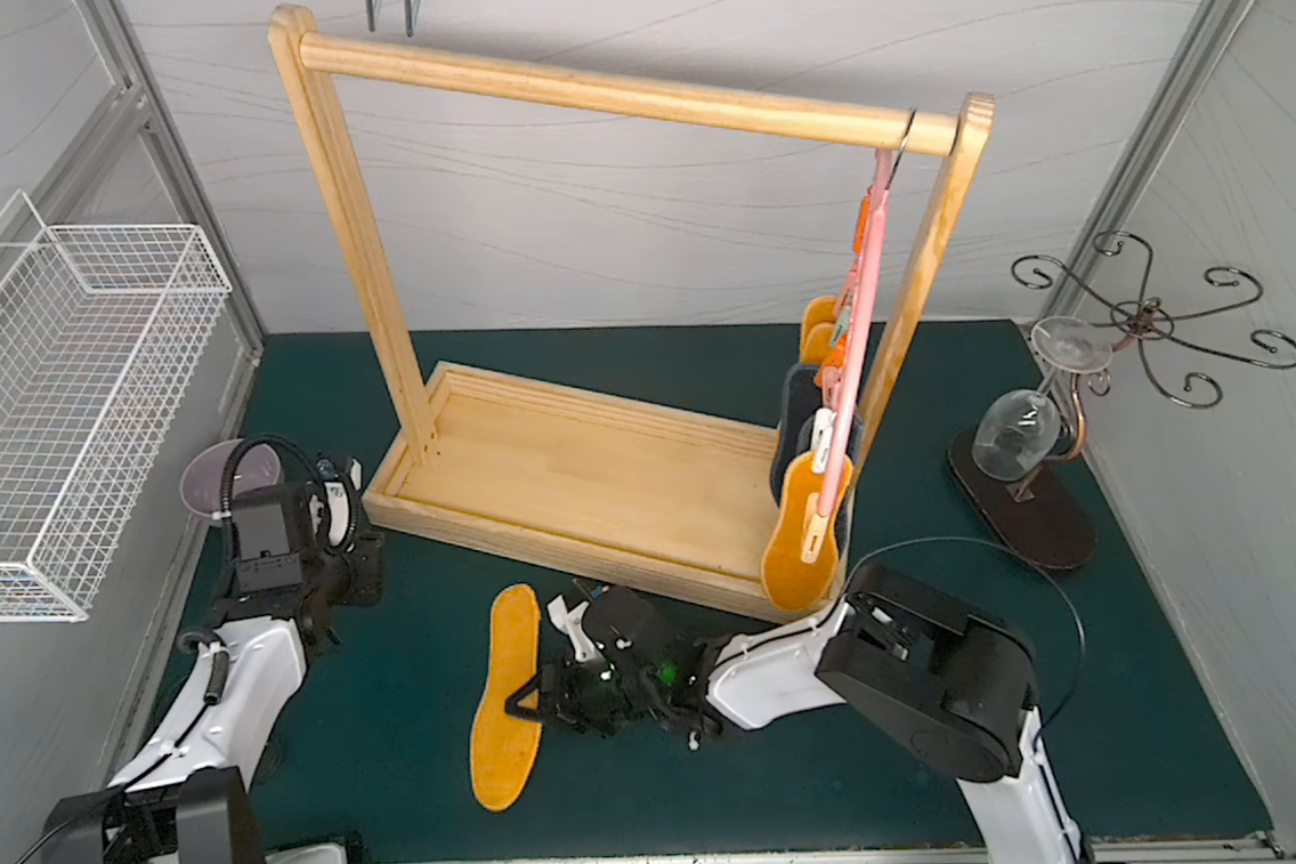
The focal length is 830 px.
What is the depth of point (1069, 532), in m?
1.014
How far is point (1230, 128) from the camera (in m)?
0.917
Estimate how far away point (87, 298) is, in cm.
82.0
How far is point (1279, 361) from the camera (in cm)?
75.4
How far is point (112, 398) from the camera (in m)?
0.637
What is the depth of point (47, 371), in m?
0.762
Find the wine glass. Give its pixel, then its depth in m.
(1018, 435), 0.870 m
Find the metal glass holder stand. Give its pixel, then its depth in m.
(1051, 508), 1.036 m
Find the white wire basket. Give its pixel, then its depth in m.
(5, 450), 0.703 m
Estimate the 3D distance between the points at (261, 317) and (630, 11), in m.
0.702
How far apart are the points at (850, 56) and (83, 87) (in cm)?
83.6
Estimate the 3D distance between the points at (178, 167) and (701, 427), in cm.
72.3
